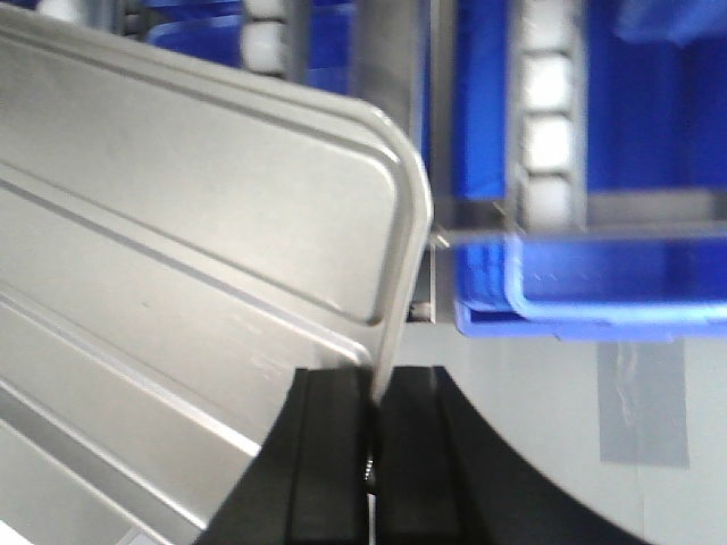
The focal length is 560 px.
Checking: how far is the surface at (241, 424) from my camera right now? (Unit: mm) Approximately 157 mm
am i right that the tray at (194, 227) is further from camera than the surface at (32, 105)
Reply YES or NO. NO
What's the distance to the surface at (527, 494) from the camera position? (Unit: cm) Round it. Approximately 7 cm
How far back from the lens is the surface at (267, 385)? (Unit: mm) Approximately 150 mm
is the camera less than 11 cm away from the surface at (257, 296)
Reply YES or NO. NO
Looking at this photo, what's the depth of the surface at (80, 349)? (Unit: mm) Approximately 188 mm
